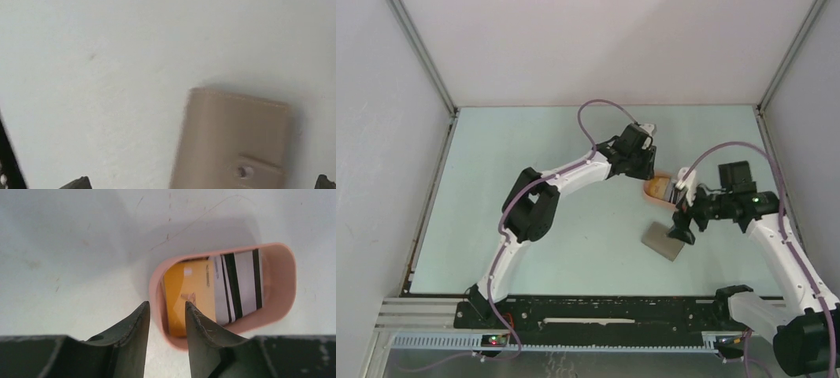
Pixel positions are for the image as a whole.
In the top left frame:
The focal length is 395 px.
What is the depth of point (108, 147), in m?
0.304
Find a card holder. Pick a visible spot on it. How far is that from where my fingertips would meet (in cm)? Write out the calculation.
Where the fingertips would meet: pixel (200, 188), depth ≈ 14.9 cm
Card holder: pixel (227, 166), depth ≈ 26.9 cm
Ahead = object depth - fingertip depth = 26.9 - 14.9 = 12.0 cm
Right of the fingertips ≈ 1.7 cm
Down from the fingertips ≈ -0.1 cm
Straight-line distance = sqrt(ahead^2 + right^2 + down^2) = sqrt(12.0^2 + 1.7^2 + (-0.1)^2) = 12.1 cm
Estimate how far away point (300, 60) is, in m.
0.292
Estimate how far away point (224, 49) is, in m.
0.297
